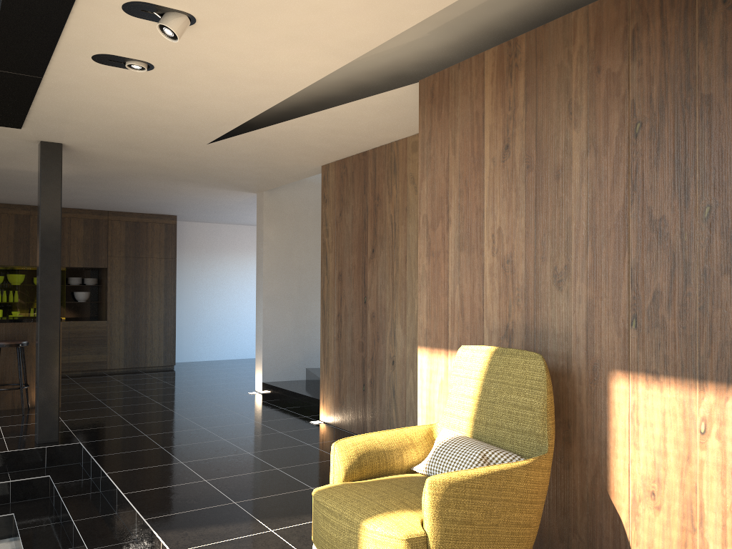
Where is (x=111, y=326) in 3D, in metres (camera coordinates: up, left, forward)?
(-0.72, 4.25, 10.57)

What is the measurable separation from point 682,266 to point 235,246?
1091 cm

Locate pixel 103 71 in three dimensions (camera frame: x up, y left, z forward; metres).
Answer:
(1.29, 1.60, 3.86)

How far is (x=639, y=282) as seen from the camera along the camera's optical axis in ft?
8.81

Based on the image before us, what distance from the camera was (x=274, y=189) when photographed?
852 centimetres

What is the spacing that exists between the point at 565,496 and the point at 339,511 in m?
1.15

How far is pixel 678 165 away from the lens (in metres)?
2.55

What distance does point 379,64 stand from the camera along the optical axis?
460 cm

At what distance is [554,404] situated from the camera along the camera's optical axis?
3.06 m

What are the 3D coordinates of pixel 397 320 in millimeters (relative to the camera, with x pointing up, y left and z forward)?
(-327, -271, 5531)

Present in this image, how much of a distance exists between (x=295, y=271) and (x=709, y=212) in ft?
21.7

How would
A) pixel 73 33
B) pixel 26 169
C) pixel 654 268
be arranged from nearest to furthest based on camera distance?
pixel 654 268, pixel 73 33, pixel 26 169

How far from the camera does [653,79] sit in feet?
8.67

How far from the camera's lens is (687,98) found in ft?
8.26

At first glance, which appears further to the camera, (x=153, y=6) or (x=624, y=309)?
(x=153, y=6)

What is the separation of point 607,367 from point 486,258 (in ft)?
3.03

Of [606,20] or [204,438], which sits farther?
[204,438]

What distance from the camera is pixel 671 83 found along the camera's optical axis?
8.45 feet

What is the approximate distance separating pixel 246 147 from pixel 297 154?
1.72ft

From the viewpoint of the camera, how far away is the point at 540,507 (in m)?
2.67

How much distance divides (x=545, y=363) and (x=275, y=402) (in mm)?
5440

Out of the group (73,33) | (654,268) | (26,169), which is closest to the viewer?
(654,268)
